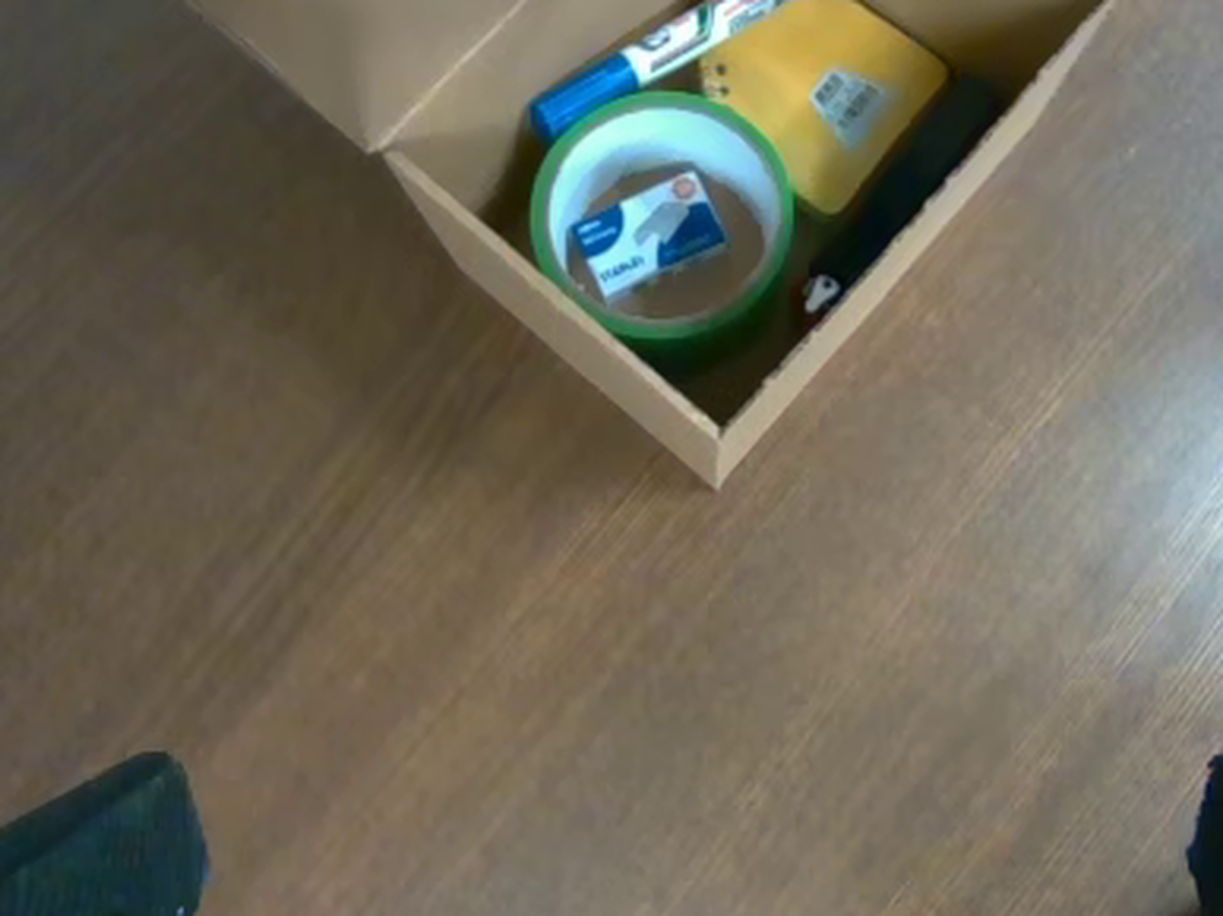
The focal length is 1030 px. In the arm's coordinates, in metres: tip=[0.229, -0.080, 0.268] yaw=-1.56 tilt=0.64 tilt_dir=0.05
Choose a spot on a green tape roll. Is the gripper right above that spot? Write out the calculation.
Green tape roll: at (662, 127)
Where the gripper would land: (729, 676)
Offset right in the image ≈ -0.025 m
Offset up in the image ≈ 0.192 m
Image right, in the arm's axes = (cos(yaw), sin(yaw)) = (cos(-1.56), sin(-1.56)) = (0.011, -1.000)
Image up, in the arm's axes = (-sin(yaw), cos(yaw)) = (1.000, 0.011)
Move = offset right × image right + offset up × image up = -0.025 × (0.011, -1.000) + 0.192 × (1.000, 0.011) = (0.192, 0.027) m
Goal = tip + move = (0.229, -0.080) + (0.192, 0.027) = (0.421, -0.053) m
Length of the move = √(0.192² + 0.027²) = 0.194 m
Lined up (within 0.02 m)? 0.194 ≥ 0.02, so no
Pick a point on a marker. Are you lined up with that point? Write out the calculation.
Marker: at (712, 23)
Where the gripper would land: (729, 676)
Offset right in the image ≈ -0.007 m
Offset up in the image ≈ 0.234 m
Image right, in the arm's axes = (cos(yaw), sin(yaw)) = (cos(-1.56), sin(-1.56)) = (0.011, -1.000)
Image up, in the arm's axes = (-sin(yaw), cos(yaw)) = (1.000, 0.011)
Move = offset right × image right + offset up × image up = -0.007 × (0.011, -1.000) + 0.234 × (1.000, 0.011) = (0.234, 0.010) m
Goal = tip + move = (0.229, -0.080) + (0.234, 0.010) = (0.463, -0.070) m
Length of the move = √(0.234² + 0.010²) = 0.234 m
Lined up (within 0.02 m)? 0.234 ≥ 0.02, so no
